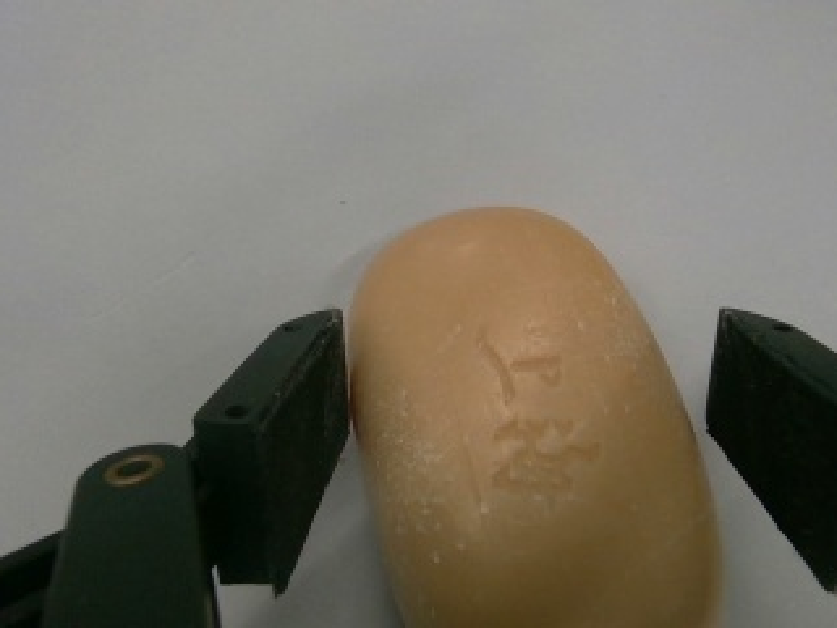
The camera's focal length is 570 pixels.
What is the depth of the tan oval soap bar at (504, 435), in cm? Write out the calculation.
Actual size ≈ 4.8 cm
Edge pixels: (364, 467), (678, 397)
Size in the image = √((678 − 364)² + (467 − 397)²) = 322 px
Depth = focal length × actual size / size in the image = 570 × 4.8 / 322 = 8.5 cm
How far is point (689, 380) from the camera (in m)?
0.122
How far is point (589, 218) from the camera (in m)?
0.139
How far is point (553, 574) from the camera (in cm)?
8.5
